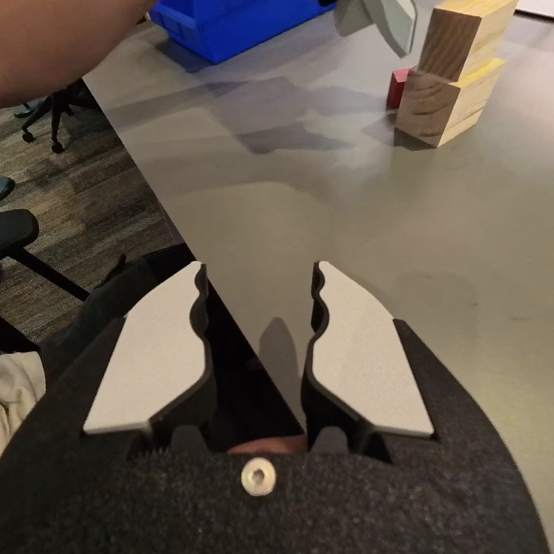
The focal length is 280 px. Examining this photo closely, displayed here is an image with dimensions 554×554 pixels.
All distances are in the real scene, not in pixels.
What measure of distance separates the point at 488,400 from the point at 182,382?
0.550ft

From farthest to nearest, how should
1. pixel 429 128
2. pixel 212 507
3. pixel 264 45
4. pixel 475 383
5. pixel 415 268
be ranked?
pixel 264 45 → pixel 429 128 → pixel 415 268 → pixel 475 383 → pixel 212 507

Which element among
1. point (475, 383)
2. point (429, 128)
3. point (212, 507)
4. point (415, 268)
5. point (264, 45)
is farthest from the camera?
point (264, 45)

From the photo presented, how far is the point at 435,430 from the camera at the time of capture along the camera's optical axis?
0.062 m

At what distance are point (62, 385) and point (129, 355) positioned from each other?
16 mm

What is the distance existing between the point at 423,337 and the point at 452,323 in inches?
0.82

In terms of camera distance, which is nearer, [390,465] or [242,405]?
[390,465]

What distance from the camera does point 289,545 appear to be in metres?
0.041

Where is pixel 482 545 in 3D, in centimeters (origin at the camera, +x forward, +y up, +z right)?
(4.3, -4.1, 3.1)

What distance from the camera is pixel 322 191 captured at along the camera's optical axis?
25.6cm

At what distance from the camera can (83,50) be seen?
0.244m

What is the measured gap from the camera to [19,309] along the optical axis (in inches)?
45.12

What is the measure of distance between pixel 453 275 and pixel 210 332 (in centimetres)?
26.7

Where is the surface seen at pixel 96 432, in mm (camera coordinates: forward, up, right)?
(56, -34, -39)

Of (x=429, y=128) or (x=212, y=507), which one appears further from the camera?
(x=429, y=128)

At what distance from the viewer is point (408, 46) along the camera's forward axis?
0.215 meters

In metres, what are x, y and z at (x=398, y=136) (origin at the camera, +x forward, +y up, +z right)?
(0.284, 0.137, 0.117)

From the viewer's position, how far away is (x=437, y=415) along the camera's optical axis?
65mm

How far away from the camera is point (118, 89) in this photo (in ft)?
1.405

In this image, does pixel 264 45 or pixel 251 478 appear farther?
pixel 264 45

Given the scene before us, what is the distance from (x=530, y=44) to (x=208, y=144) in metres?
0.381

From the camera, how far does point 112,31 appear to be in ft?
0.804

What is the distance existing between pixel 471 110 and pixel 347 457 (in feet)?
1.027
